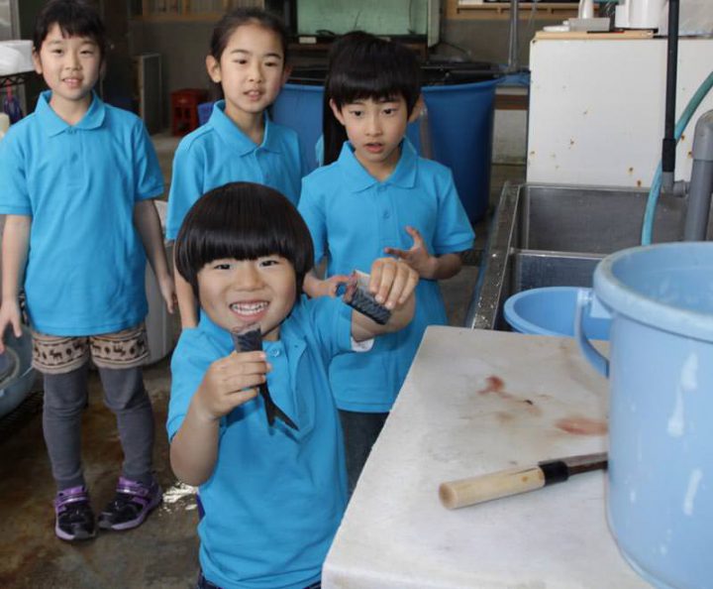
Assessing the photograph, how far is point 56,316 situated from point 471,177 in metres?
3.66

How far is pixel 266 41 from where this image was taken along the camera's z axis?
6.63 feet

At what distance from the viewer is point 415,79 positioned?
1.85m

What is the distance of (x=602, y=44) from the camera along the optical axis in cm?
229

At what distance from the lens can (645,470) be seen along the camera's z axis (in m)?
0.66

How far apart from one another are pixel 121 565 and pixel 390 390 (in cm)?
93

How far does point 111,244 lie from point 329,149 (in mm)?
609

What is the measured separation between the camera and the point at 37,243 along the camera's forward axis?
7.16ft

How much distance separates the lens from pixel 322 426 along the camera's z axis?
1271 mm

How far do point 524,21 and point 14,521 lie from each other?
22.6 feet

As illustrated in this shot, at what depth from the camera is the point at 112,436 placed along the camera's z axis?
2.89m

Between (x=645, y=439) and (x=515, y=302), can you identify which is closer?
(x=645, y=439)

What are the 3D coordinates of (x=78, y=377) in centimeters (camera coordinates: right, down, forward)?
(-73, 22, 228)

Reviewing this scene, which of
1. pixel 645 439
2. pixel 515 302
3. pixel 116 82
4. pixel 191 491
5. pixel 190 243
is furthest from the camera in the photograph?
pixel 116 82

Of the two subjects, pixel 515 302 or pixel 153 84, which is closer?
pixel 515 302

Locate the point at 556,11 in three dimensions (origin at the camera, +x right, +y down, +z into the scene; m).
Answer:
(1.81, -2.57, 7.91)

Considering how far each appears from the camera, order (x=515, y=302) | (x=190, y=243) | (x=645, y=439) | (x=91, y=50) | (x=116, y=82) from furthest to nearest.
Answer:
1. (x=116, y=82)
2. (x=91, y=50)
3. (x=515, y=302)
4. (x=190, y=243)
5. (x=645, y=439)

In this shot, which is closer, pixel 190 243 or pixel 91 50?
pixel 190 243

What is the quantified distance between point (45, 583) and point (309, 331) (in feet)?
4.31

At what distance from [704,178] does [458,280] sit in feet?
10.8

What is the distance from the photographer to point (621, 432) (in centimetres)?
69

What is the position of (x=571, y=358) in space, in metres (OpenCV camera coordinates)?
(0.28, 0.08, 1.11)

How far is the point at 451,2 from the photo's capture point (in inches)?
325
